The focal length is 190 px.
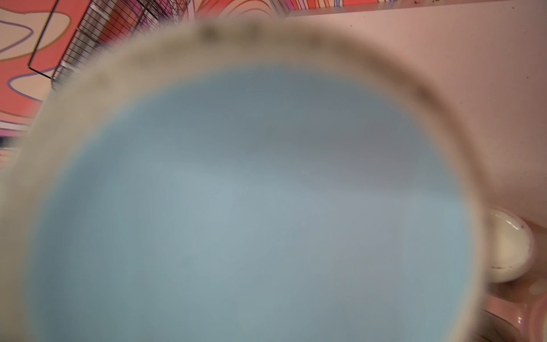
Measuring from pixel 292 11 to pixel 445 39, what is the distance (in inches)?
18.83

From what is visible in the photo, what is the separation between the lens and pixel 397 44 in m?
0.379

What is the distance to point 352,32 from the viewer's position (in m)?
0.453

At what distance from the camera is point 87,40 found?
16.26 inches

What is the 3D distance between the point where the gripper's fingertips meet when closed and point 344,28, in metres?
0.570

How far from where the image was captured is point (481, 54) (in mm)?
295

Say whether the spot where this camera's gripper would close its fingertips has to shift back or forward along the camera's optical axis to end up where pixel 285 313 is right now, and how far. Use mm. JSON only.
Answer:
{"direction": "back", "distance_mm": 27}

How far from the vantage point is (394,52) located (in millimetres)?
379

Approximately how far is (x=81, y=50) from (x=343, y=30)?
60.2 centimetres

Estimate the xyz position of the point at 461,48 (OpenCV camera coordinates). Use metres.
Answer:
(0.328, -0.188, 0.314)

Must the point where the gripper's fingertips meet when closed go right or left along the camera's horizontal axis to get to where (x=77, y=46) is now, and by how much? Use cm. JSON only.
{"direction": "left", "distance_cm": 39.4}

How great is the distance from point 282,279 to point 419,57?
455 millimetres

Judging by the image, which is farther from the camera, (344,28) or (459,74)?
(344,28)

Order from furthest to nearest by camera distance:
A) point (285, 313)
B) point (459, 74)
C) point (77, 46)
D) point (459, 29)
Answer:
point (77, 46) → point (459, 29) → point (459, 74) → point (285, 313)

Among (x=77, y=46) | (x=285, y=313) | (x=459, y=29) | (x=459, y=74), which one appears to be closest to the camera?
(x=285, y=313)

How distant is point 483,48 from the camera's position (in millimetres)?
296

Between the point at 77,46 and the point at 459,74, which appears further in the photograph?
the point at 77,46

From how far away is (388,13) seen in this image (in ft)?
1.359

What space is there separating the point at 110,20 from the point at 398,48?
0.614 meters

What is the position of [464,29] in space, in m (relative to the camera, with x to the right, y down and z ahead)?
(0.339, -0.220, 0.320)

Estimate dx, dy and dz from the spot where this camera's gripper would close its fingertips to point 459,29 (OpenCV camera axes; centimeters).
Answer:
(33.6, -27.3, 23.0)

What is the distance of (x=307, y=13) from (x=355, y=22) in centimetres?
20.1

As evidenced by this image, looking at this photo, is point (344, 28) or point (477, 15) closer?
point (477, 15)

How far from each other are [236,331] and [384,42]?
52.0 cm

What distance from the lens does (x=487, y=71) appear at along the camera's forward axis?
0.285 m

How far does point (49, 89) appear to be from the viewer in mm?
421

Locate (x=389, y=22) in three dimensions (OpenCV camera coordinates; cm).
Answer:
(27.0, -29.3, 40.6)
